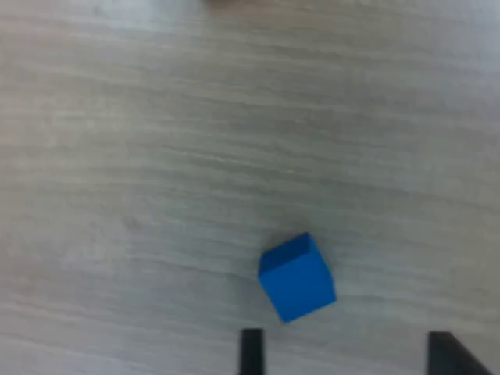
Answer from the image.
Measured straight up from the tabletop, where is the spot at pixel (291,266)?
About 2.5 centimeters

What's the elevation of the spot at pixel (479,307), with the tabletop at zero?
About 0.0 centimeters

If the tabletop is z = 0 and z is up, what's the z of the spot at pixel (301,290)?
About 2.5 centimeters

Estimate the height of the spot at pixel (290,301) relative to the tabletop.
About 2.6 centimeters

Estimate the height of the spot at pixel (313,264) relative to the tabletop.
About 2.5 centimeters

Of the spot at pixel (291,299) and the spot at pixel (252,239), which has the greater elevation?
The spot at pixel (291,299)

